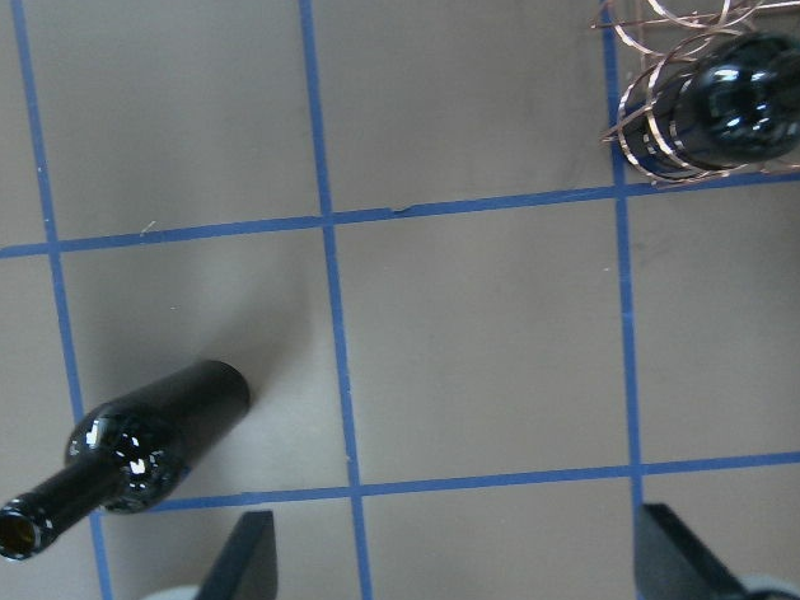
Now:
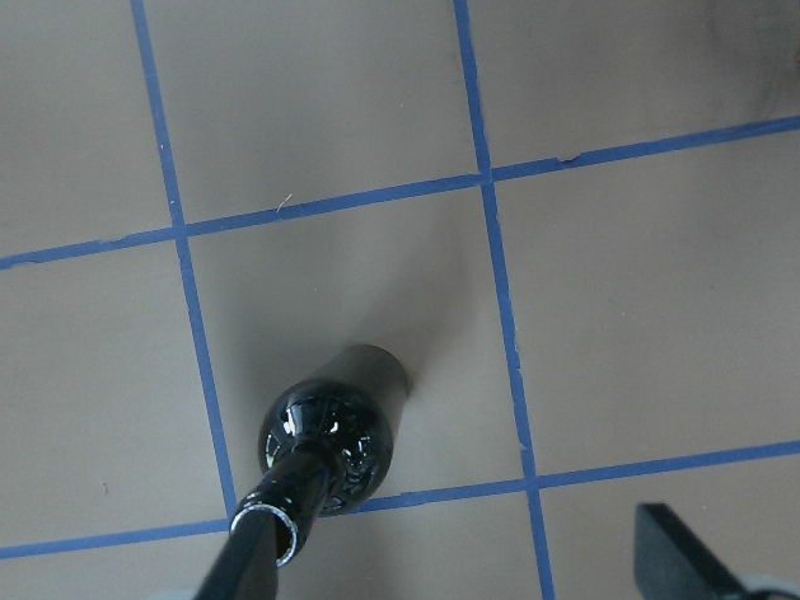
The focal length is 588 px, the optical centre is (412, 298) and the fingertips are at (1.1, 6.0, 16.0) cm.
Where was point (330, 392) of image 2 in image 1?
[134, 411]
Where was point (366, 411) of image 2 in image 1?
[164, 430]
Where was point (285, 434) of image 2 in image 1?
[85, 443]
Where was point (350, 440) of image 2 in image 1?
[144, 453]
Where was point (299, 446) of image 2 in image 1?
[92, 457]
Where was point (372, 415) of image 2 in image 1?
[168, 433]
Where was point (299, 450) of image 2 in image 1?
[89, 461]
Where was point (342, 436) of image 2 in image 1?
[137, 450]
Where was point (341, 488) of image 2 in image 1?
[128, 492]
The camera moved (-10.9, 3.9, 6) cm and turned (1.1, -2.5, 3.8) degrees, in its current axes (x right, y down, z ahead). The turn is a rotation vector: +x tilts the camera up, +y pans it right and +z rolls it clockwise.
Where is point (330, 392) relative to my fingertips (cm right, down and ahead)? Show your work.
Same point in image 1: (134, 411)
Lens distortion: small
With the camera's turn undone = (134, 411) rotated by (-1.1, 2.5, -3.8) degrees = (172, 438)
Shift in x = 172 - 330 = -158 px
Pixels from centre = 172 - 412 = -240 px
Depth = (focal length * move right - pixels from centre * move ahead) / shift = (588 * (-10.9) - (-240) * 6) / (-158) = (-6409.2 - (-1440)) / (-158) = -4969.2 / (-158) = 31.5 cm
Right of the camera = (x - centre x) * depth / focal length = (330 - 412) * 31.5 / 588 = -4.4 cm
Down from the camera = (y - centre y) * depth / focal length = (392 - 298) * 31.5 / 588 = 5.0 cm
Offset = (right, down, depth) - fingertips = (-4.4, 5.0, 31.5) - (1.1, 6.0, 16.0) = (-5.5, -1.0, 15.5) cm
Between the fingers? no
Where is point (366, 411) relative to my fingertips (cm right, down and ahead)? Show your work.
Same point in image 1: (164, 430)
Lens distortion: small
With the camera's turn undone = (164, 430) rotated by (-1.1, 2.5, -3.8) degrees = (202, 455)
Shift in x = 202 - 366 = -164 px
Pixels from centre = 202 - 412 = -210 px
Depth = (focal length * move right - pixels from centre * move ahead) / shift = (588 * (-10.9) - (-210) * 6) / (-164) = (-6409.2 - (-1260)) / (-164) = -5149.2 / (-164) = 31.4 cm
Right of the camera = (x - centre x) * depth / focal length = (366 - 412) * 31.4 / 588 = -2.5 cm
Down from the camera = (y - centre y) * depth / focal length = (411 - 298) * 31.4 / 588 = 6.0 cm
Offset = (right, down, depth) - fingertips = (-2.5, 6.0, 31.4) - (1.1, 6.0, 16.0) = (-3.6, 0.0, 15.4) cm
Between the fingers? no
